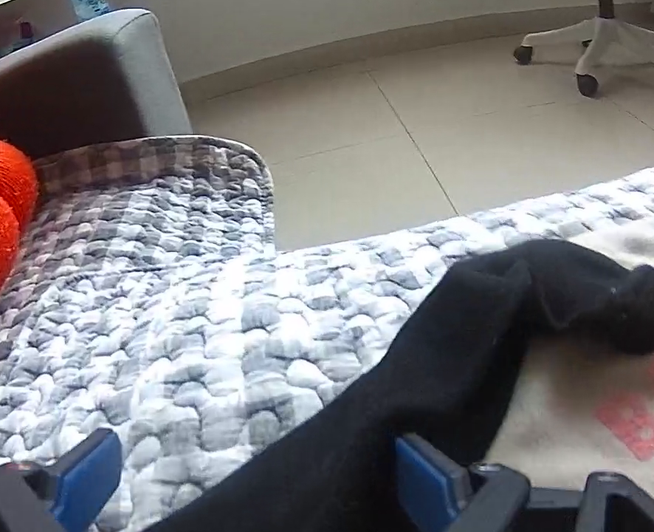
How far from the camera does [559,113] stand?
130.6 cm

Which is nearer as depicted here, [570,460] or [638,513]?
[638,513]

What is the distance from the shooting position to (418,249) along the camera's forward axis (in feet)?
0.953

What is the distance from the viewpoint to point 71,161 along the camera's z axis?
19.40 inches

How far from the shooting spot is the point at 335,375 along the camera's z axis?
0.702 feet

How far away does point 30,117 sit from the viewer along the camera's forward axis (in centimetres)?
47.0

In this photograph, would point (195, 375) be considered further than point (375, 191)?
No

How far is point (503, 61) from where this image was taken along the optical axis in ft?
5.516

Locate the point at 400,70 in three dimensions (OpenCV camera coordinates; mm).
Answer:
(258, -653, 1766)

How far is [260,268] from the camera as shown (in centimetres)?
31.0

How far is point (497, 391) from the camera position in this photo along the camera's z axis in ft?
0.554

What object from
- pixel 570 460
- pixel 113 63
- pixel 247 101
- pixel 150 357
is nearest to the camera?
pixel 570 460

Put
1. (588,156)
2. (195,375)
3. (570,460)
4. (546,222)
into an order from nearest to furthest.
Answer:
(570,460), (195,375), (546,222), (588,156)

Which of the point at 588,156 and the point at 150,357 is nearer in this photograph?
the point at 150,357

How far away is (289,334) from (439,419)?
96mm

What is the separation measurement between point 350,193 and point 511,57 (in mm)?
953

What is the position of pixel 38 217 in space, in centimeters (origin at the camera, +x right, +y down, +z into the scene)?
(-26.7, -4.9, 46.4)

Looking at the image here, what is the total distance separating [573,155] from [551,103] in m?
0.308

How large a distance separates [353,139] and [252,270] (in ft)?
3.770

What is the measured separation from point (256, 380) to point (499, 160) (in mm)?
1076

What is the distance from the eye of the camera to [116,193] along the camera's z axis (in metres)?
0.475

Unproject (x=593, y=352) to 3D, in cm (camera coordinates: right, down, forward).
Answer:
(9.9, 3.0, 18.6)

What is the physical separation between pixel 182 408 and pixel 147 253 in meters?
0.216
